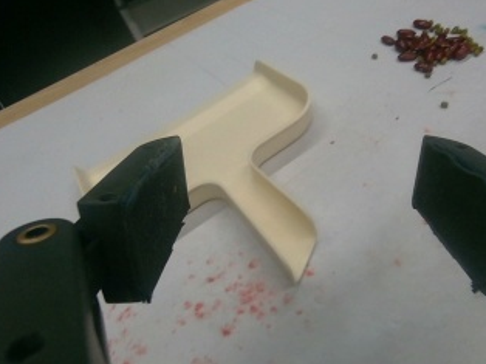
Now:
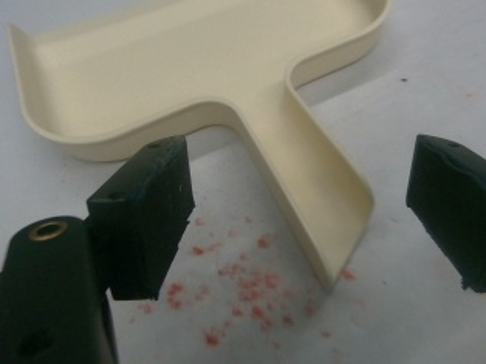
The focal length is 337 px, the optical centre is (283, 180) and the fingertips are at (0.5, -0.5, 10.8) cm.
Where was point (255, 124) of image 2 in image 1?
[236, 193]
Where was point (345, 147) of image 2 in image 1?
[296, 194]
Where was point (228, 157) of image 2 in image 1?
[222, 217]
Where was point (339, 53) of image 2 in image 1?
[284, 135]
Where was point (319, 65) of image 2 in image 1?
[272, 146]
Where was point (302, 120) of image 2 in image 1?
[266, 183]
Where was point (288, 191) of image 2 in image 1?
[260, 228]
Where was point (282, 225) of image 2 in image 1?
[262, 251]
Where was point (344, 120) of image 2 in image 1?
[295, 177]
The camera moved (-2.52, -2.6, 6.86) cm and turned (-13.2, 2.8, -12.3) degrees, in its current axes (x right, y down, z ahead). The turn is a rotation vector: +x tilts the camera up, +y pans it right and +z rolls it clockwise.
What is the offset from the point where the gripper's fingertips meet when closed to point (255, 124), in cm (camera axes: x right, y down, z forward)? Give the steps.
Match in image 1: (236, 193)
Lens distortion: small
With the camera's turn undone = (236, 193) rotated by (13.2, -2.8, 12.3) degrees = (225, 102)
Shift in x = 225 - 255 = -30 px
Pixels from centre = 225 - 283 = -58 px
Depth = (focal length * move right - pixels from centre * move ahead) / shift = (337 * (-2.52) - (-58) * 6.86) / (-30) = (-849.24 - (-397.88)) / (-30) = -451.36 / (-30) = 15.0 cm
Right of the camera = (x - centre x) * depth / focal length = (255 - 283) * 15.0 / 337 = -1.2 cm
Down from the camera = (y - centre y) * depth / focal length = (124 - 180) * 15.0 / 337 = -2.5 cm
From the fingertips = (right, down, depth) - fingertips = (-1.2, -2.5, 15.0) - (0.5, -0.5, 10.8) = (-1.7, -2.0, 4.2) cm
Between the fingers? no
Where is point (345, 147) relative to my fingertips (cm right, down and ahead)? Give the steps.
Match in image 1: (296, 194)
Lens distortion: small
With the camera's turn undone = (296, 194) rotated by (13.2, -2.8, 12.3) degrees = (285, 117)
Shift in x = 285 - 345 = -60 px
Pixels from centre = 285 - 283 = 2 px
Depth = (focal length * move right - pixels from centre * move ahead) / shift = (337 * (-2.52) - 2 * 6.86) / (-60) = (-849.24 - 13.72) / (-60) = -862.96 / (-60) = 14.4 cm
Right of the camera = (x - centre x) * depth / focal length = (345 - 283) * 14.4 / 337 = 2.6 cm
Down from the camera = (y - centre y) * depth / focal length = (147 - 180) * 14.4 / 337 = -1.4 cm
From the fingertips = (right, down, depth) - fingertips = (2.6, -1.4, 14.4) - (0.5, -0.5, 10.8) = (2.1, -0.9, 3.6) cm
Between the fingers? no
